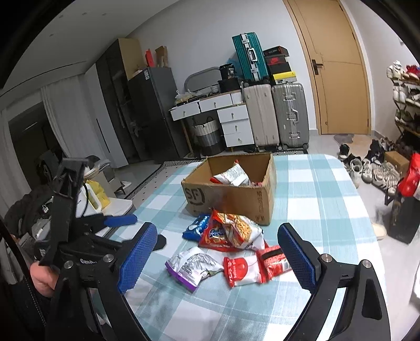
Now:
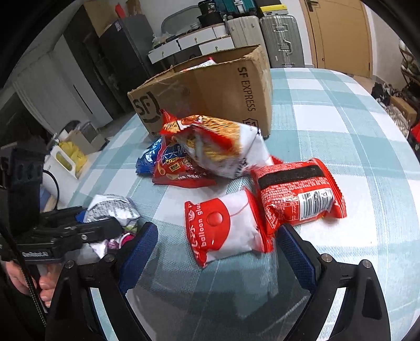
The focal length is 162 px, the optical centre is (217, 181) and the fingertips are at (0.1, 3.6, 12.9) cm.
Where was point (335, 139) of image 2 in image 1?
[309, 224]
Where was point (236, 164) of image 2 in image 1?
[247, 244]
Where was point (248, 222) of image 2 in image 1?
[255, 269]
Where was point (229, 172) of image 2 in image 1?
[242, 247]
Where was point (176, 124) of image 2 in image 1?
[222, 219]
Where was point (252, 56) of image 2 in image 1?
[265, 184]
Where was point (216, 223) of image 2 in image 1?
[241, 268]
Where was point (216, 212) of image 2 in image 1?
[242, 263]
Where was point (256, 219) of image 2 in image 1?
[259, 268]
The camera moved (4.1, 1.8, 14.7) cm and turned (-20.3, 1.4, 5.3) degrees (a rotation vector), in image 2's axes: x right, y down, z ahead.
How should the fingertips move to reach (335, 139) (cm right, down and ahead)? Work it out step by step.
In image 1: (309, 224)
Lens distortion: too large to triangulate
Estimated depth ≈ 15.2 cm
Right of the camera ≈ 14.3 cm
Down from the camera ≈ -5.1 cm
Offset = (right, down, depth) − fingertips = (14.3, -5.1, 15.2) − (0.1, 3.6, 12.9) = (14.2, -8.7, 2.3) cm
Between the fingers? no
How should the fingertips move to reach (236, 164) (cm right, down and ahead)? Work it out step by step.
In image 1: (247, 244)
Lens distortion: too large to triangulate
Estimated depth ≈ 13.3 cm
Right of the camera = (x − centre x) × depth / focal length = (236 − 217) × 13.3 / 162 = 1.6 cm
Down from the camera = (y − centre y) × depth / focal length = (164 − 181) × 13.3 / 162 = -1.4 cm
Offset = (right, down, depth) − fingertips = (1.6, -1.4, 13.3) − (0.1, 3.6, 12.9) = (1.5, -5.0, 0.4) cm
Between the fingers? no
